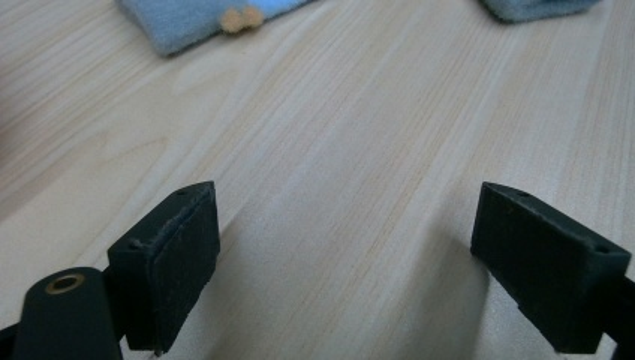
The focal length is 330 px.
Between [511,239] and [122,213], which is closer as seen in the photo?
[511,239]

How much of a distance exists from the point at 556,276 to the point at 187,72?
0.14 m

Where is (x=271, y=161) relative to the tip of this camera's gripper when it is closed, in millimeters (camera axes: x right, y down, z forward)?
(-27, -13, 4)

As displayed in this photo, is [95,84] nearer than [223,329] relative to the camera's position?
No

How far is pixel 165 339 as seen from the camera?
62mm

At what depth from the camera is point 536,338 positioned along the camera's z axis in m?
0.09

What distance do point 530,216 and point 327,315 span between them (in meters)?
0.06

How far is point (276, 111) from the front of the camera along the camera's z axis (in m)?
0.13

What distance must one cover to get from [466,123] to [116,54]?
5.97 inches

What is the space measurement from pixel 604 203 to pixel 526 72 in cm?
6.1

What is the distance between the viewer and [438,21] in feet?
0.50

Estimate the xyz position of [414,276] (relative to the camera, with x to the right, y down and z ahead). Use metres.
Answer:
(0.030, 0.029, 0.098)

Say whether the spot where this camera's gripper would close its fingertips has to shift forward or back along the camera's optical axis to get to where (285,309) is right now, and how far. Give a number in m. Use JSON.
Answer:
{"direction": "back", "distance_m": 0.020}

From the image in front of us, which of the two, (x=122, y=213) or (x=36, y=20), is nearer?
(x=122, y=213)

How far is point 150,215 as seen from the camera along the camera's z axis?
0.07 metres

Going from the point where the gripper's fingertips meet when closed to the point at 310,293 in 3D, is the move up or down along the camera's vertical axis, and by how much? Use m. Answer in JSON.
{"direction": "down", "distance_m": 0.027}

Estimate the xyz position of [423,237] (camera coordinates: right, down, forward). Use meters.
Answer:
(0.034, 0.019, 0.103)

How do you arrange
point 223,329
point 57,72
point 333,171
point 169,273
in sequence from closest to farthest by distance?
point 169,273, point 223,329, point 333,171, point 57,72

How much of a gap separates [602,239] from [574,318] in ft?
0.05

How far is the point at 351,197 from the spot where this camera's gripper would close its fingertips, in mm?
3

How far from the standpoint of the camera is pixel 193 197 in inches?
3.08

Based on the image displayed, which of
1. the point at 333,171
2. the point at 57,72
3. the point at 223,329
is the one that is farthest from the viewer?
the point at 57,72

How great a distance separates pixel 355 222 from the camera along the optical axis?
106 mm

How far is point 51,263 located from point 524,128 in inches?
6.69

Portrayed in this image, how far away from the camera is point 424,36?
14.9cm

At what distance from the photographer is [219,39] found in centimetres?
14.7

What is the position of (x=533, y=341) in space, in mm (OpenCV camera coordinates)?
(61, 45, 90)
